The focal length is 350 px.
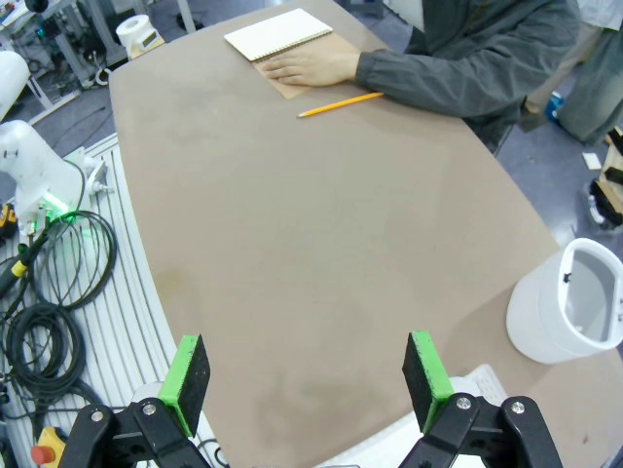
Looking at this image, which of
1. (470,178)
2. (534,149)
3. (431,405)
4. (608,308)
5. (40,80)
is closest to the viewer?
(431,405)

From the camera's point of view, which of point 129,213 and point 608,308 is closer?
point 608,308

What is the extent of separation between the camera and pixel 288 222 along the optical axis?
0.515m

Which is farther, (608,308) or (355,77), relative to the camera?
(355,77)

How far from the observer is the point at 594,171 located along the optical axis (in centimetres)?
161.7

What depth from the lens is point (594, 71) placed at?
4.208 feet

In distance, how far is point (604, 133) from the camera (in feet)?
5.029

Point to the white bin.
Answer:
(568, 316)

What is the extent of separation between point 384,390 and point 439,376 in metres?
0.351

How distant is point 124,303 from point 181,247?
234mm

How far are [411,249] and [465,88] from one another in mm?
297

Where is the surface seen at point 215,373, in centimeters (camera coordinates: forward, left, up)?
(43.2, 12.7, -17.0)

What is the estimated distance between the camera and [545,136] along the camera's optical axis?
171.2 cm

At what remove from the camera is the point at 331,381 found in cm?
42.5

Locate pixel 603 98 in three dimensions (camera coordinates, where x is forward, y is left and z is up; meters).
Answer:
(1.335, -1.589, 0.791)

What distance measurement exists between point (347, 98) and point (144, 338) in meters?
0.579

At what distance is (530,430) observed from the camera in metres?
0.073

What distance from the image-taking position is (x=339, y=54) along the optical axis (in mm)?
603
